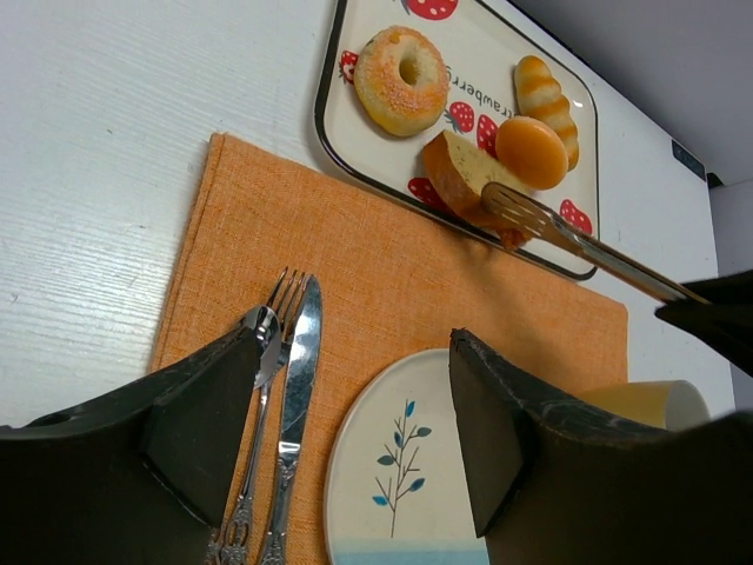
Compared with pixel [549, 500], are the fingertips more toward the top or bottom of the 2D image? top
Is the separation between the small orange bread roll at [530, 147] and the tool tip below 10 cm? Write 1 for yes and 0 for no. 0
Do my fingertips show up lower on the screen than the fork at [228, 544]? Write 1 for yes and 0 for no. 0
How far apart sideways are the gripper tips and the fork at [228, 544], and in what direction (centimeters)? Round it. 7 cm left
